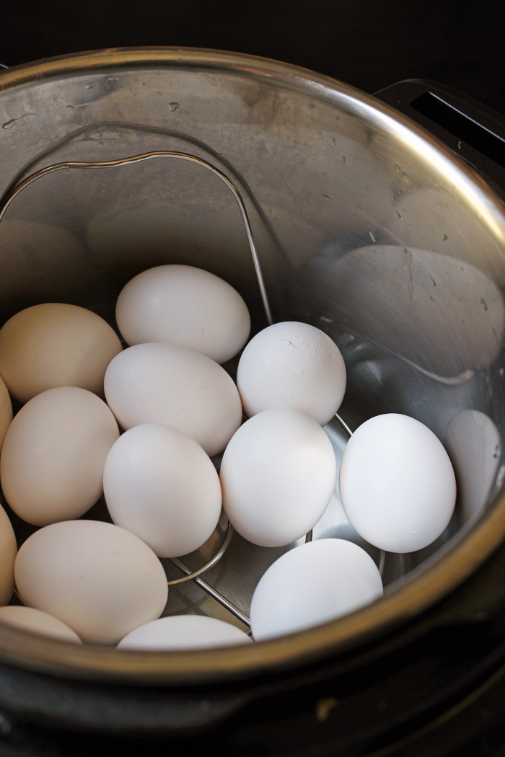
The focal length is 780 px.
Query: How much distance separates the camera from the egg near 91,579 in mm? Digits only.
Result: 277
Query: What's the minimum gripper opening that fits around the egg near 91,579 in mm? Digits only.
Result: 41
